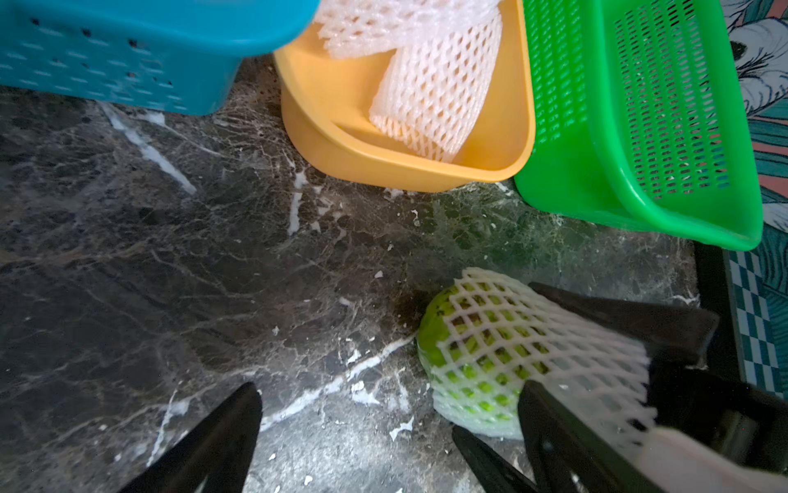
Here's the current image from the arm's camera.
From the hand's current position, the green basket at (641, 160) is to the right.
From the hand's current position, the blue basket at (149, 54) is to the left.
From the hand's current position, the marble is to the left.
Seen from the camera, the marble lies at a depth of 143 millimeters.
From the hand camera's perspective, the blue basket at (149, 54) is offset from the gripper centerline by 98 millimeters up.
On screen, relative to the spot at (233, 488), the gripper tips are higher.
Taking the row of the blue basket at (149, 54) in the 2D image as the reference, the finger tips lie below it.
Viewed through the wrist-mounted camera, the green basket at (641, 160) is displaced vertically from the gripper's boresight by 16 millimeters up.
